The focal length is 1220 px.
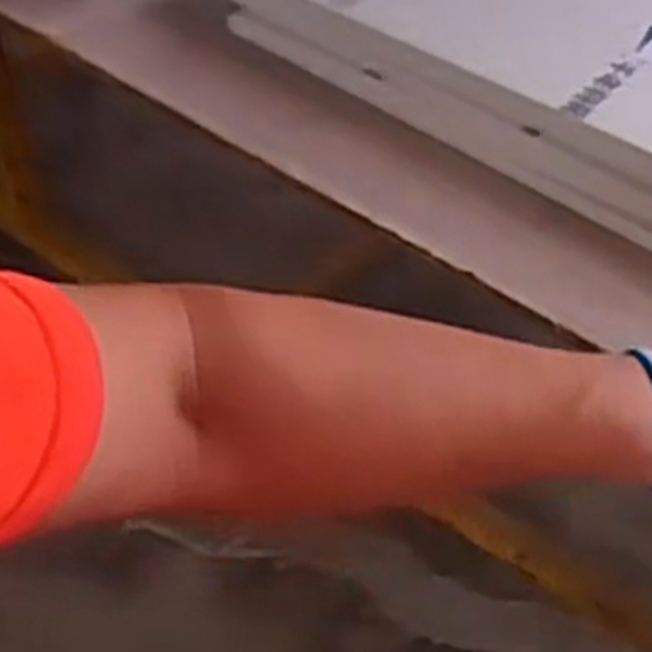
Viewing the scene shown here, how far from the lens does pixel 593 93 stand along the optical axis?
110.2 centimetres

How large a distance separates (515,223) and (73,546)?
0.927 m

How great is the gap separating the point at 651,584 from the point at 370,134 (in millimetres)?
769

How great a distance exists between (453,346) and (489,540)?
3.028 ft

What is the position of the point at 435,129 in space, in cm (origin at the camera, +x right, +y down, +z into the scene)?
(10.9, -19.5, 120.6)

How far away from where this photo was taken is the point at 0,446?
0.364 m

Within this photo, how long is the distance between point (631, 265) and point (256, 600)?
2.821ft

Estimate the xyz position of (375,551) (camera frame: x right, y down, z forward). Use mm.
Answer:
(71, 319, 1719)

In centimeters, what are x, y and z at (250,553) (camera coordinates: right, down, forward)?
(-10.4, 32.2, 174.2)

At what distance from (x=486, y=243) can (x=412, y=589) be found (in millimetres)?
746

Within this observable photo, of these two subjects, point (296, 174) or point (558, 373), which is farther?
point (296, 174)

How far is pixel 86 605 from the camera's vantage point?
1.720 meters

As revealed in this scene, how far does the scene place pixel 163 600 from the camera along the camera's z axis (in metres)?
1.724

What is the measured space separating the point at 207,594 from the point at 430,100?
0.844m

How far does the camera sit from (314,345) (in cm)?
49.7

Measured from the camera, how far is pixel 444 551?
169.0 centimetres

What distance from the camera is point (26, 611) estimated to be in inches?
67.72

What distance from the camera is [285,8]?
4.198 feet

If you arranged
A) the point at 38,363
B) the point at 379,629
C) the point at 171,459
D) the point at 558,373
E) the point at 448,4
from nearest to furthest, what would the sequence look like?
the point at 38,363 < the point at 171,459 < the point at 558,373 < the point at 448,4 < the point at 379,629

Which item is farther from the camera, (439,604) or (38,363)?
(439,604)

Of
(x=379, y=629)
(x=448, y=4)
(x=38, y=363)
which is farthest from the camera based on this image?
(x=379, y=629)

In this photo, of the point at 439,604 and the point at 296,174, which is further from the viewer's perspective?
the point at 439,604

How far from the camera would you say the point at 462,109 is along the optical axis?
3.831 ft
